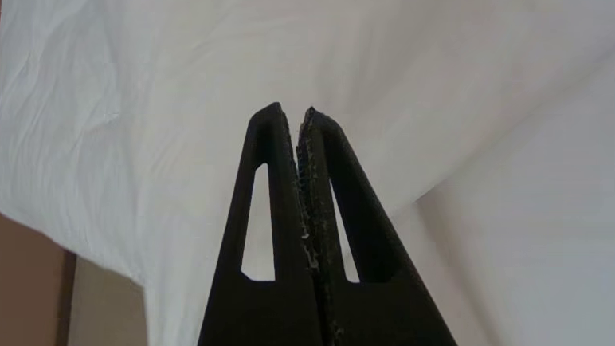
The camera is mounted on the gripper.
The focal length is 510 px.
So is point (491, 131) further from the camera than 10 centimeters, would you say? Write 1 for yes and 0 for no.
1
Estimate how far from the lens point (172, 278) is. I need it in cm. A rough figure will do.
28
Depth check: which is nearer the camera, point (322, 10) or point (80, 323)?
point (322, 10)
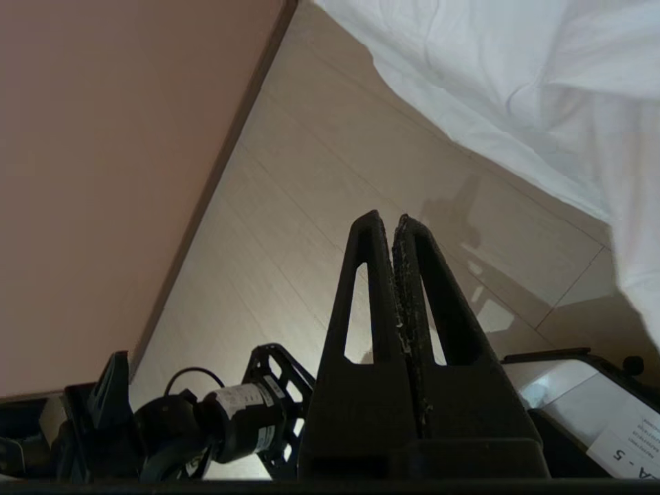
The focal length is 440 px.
So is the floor near (303, 227) further from the camera than 290 centimeters, would you say? Write 1 for yes and 0 for no.
0
Estimate how far from the lens the duvet near (639, 138) is. I need it in cm. A rough figure will do.
24
Depth check: which is nearer the camera, point (204, 55) or point (606, 394)?
point (606, 394)
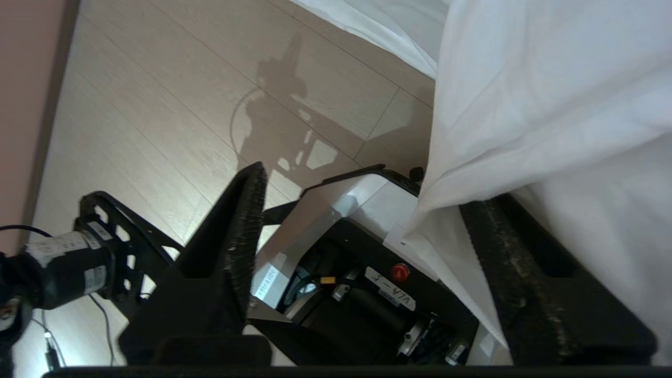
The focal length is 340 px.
So is the white sticker near (392, 289) further from the camera than 40 centimeters, would you say? Write 1 for yes and 0 for no.
1
Estimate how far from the lens point (88, 32) is. I need it in cm. A rough figure will do.
128
Depth check: which is nearer the camera, point (213, 161) or point (277, 255)?
point (277, 255)
